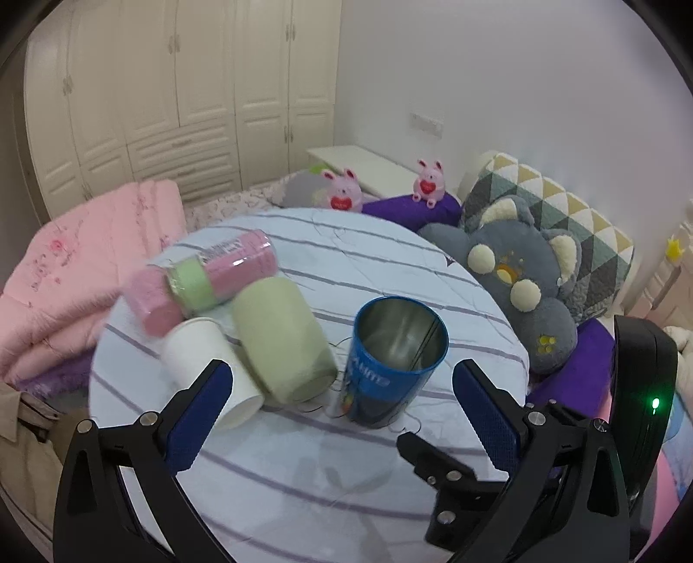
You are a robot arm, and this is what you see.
From the camera, how far is the surface at (184, 120), in cm? Answer in a sentence.
The photo places the surface at (184, 120) at a depth of 129 centimeters.
I want to know how far the surface at (503, 393) is from the camera. (in cm) Answer in a sentence.
The camera sees the surface at (503, 393) at a depth of 8 centimeters.
i need the depth for the surface at (286, 143)
(in cm) Answer in a sentence.
In this image, the depth of the surface at (286, 143) is roughly 181 centimeters.
Is the surface at (152, 134) in excess of 280 centimeters from the lens?
no
